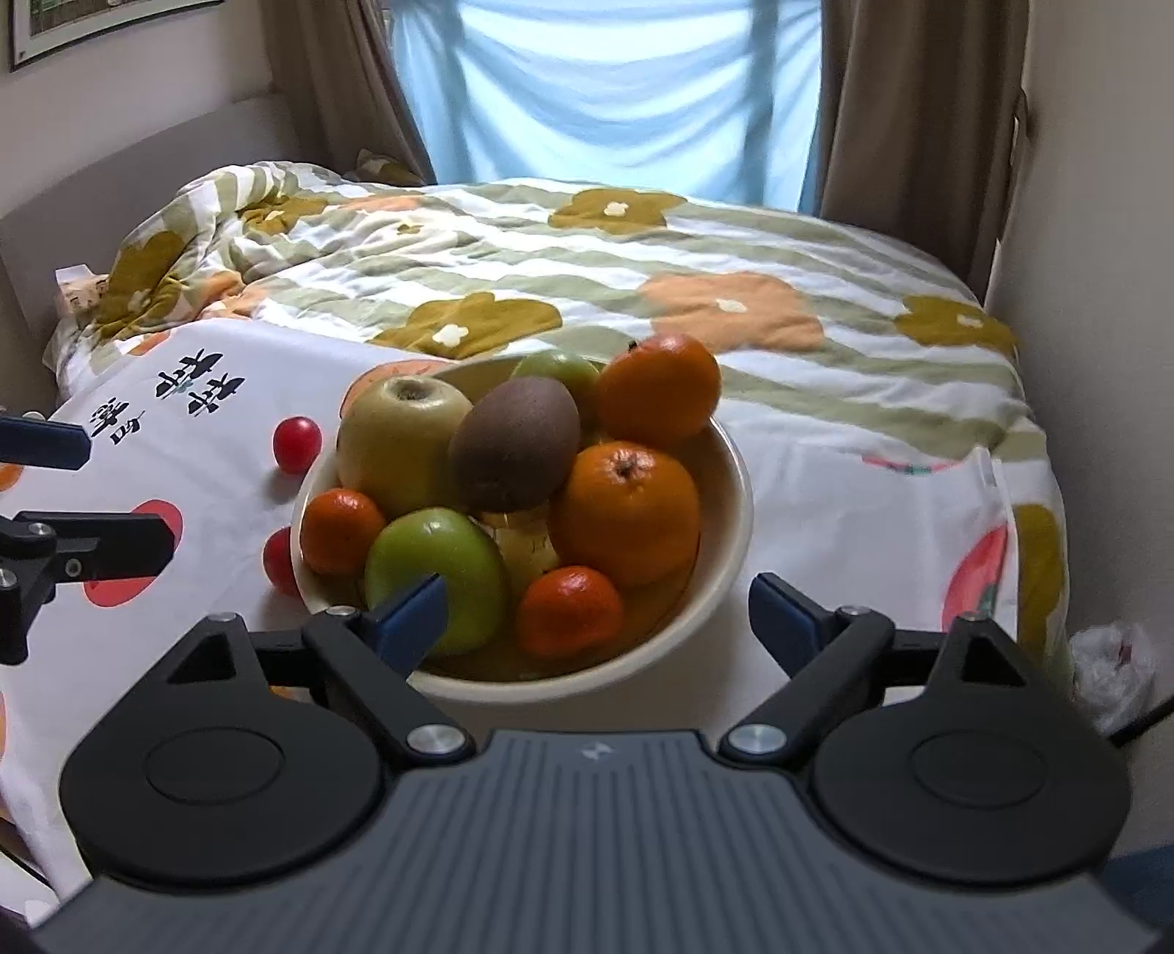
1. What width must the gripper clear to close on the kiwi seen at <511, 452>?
about 0.051 meters
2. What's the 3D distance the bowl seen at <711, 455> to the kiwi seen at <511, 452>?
about 0.093 meters
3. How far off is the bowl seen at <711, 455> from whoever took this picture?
about 0.240 meters
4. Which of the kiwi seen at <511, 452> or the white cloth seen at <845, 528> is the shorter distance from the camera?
the kiwi
